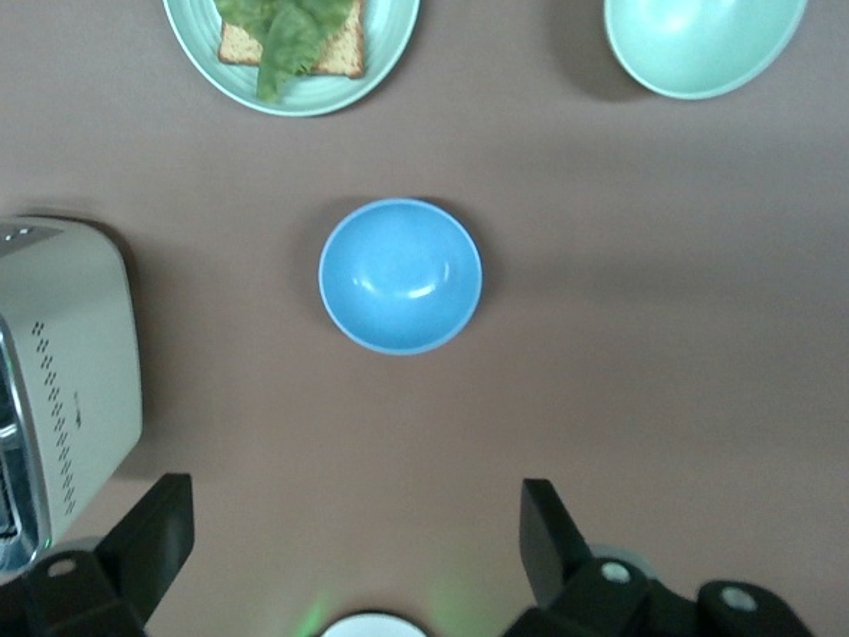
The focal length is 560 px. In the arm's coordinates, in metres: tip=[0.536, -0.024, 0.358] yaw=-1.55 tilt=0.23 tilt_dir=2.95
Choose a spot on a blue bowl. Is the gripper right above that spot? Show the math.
Blue bowl: at (399, 266)
Where the gripper would land: (400, 247)
Offset right in the picture ≈ -0.001 m
Offset up in the picture ≈ -0.019 m
Picture right, in the arm's axes = (cos(yaw), sin(yaw)) = (cos(-1.55), sin(-1.55)) = (0.021, -1.000)
Picture up, in the arm's axes = (-sin(yaw), cos(yaw)) = (1.000, 0.021)
Move = offset right · picture right + offset up · picture up = -0.001 · (0.021, -1.000) + (-0.019) · (1.000, 0.021) = (-0.019, 0.001) m
Goal = tip + move = (0.536, -0.024) + (-0.019, 0.001) = (0.517, -0.023) m
Length of the move = √((-0.019)² + 0.001²) = 0.019 m
Lined up (within 0.02 m)? 0.019 < 0.02, so yes
